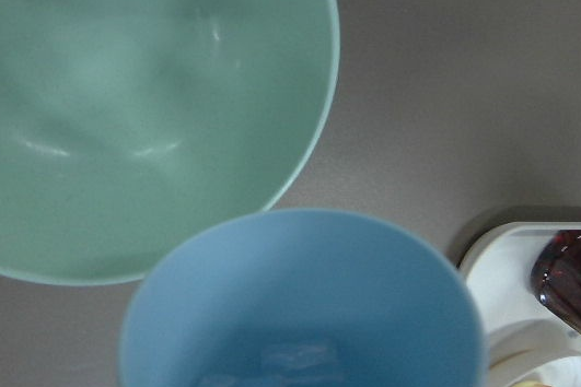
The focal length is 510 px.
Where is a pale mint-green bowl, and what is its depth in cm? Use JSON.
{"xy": [125, 34], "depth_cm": 18.7}
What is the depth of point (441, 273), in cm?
13.8
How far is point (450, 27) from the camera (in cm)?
24.7
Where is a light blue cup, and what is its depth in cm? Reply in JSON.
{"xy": [264, 279], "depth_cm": 15.5}
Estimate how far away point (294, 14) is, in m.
0.17
